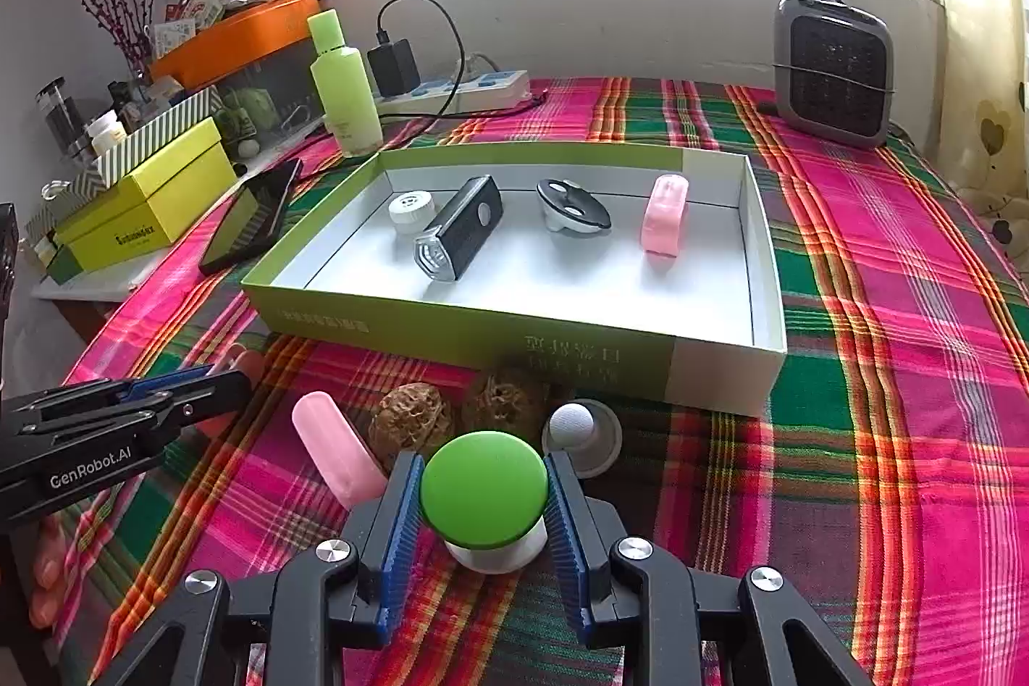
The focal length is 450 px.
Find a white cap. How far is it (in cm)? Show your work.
Location: (410, 208)
Endpoints: (391, 220), (434, 205)
Size in the image = √((434 - 391)² + (220 - 205)²) = 46 px
True size ≈ 2.7 cm
Distance from the camera = focal length × true size / size in the image = 450 × 2.7 / 46 = 26.4 cm
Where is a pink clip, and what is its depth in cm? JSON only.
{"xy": [664, 216], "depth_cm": 18.9}
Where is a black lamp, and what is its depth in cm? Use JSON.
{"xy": [461, 229], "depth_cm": 21.7}
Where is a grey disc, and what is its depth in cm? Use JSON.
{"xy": [572, 208], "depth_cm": 21.4}
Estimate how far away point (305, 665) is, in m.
0.049
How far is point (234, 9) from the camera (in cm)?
39.0
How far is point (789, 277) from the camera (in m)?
0.178
